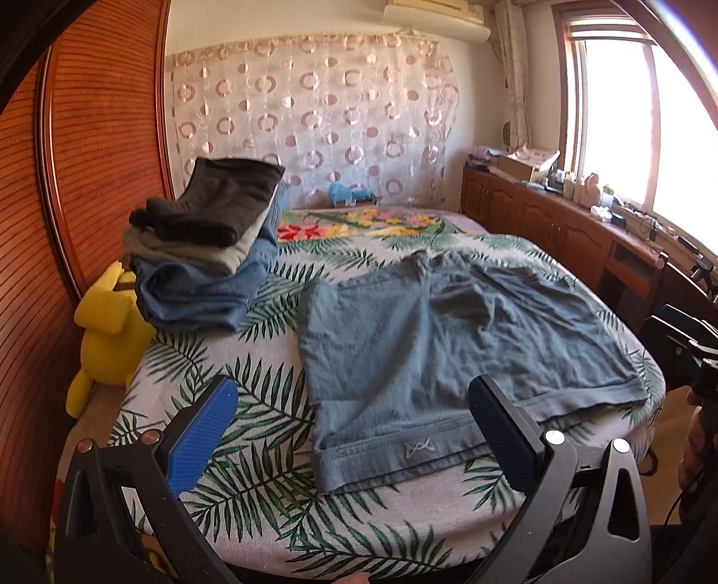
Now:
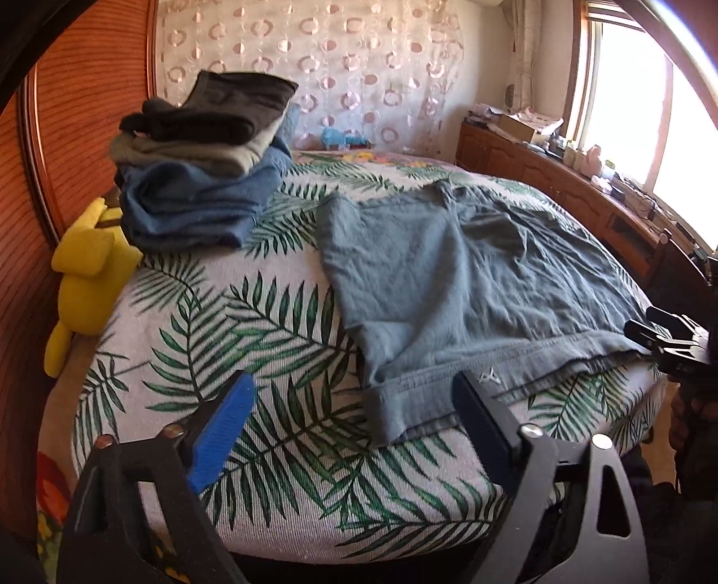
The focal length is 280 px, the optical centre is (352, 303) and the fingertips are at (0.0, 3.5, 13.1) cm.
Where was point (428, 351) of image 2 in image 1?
[368, 426]
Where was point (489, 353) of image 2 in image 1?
[428, 425]
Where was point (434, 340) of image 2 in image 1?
[373, 417]
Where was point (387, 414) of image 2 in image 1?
[326, 473]
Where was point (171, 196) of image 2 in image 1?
[176, 288]
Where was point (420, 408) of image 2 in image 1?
[357, 469]
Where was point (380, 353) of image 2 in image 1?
[325, 427]
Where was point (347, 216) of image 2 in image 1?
[324, 301]
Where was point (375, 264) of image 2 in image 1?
[342, 347]
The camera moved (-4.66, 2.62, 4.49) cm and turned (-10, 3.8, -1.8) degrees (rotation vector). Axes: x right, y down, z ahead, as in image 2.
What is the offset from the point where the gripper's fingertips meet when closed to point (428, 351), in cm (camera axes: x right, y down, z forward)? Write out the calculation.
Same point in image 1: (368, 426)
Lens distortion: small
Without the rotation = (368, 426) rotated by (10, -3.8, 1.8) degrees = (346, 371)
Parallax in x = 346 - 428 = -82 px
Pixels from centre = 346 - 352 = -6 px
Depth = (focal length × move right - pixels from centre × move ahead) / parallax = (280 × (-4.66) - (-6) × 4.49) / (-82) = (-1304.8 - (-26.94)) / (-82) = -1277.86 / (-82) = 15.6 cm
Right of the camera ≈ 4.4 cm
Down from the camera ≈ 2.8 cm
From the fingertips = (right, down, depth) - fingertips = (4.4, 2.8, 15.6) - (0.0, 3.5, 13.1) = (4.4, -0.7, 2.5) cm
Would the fingertips close on that exact spot? no
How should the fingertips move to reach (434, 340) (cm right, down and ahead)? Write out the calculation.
Same point in image 1: (373, 417)
Lens distortion: small
Without the rotation = (373, 417) rotated by (10, -3.8, 1.8) degrees = (351, 363)
Parallax in x = 351 - 434 = -83 px
Pixels from centre = 351 - 352 = -1 px
Depth = (focal length × move right - pixels from centre × move ahead) / parallax = (280 × (-4.66) - (-1) × 4.49) / (-83) = (-1304.8 - (-4.49)) / (-83) = -1300.31 / (-83) = 15.7 cm
Right of the camera ≈ 4.8 cm
Down from the camera ≈ 2.1 cm
From the fingertips = (right, down, depth) - fingertips = (4.8, 2.1, 15.7) - (0.0, 3.5, 13.1) = (4.8, -1.4, 2.6) cm
Would the fingertips close on that exact spot? no
